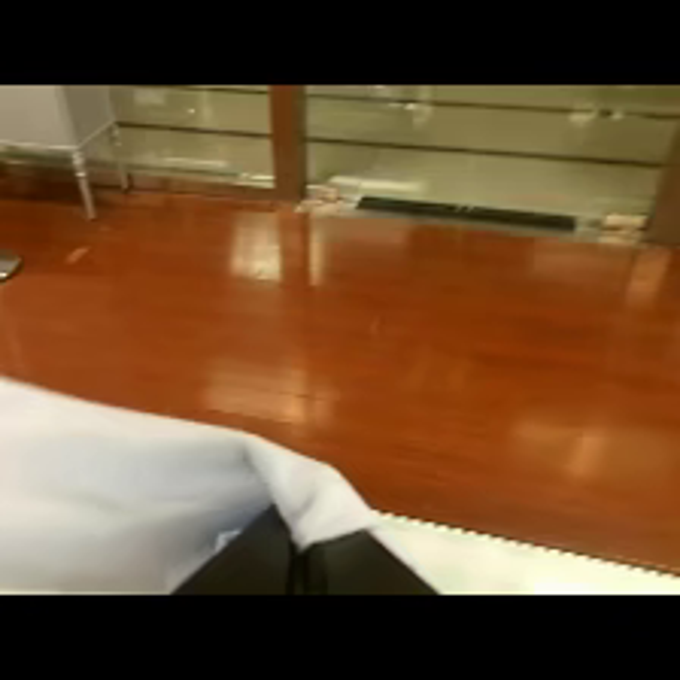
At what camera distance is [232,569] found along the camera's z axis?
5.56 inches

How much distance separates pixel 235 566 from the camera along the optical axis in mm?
143
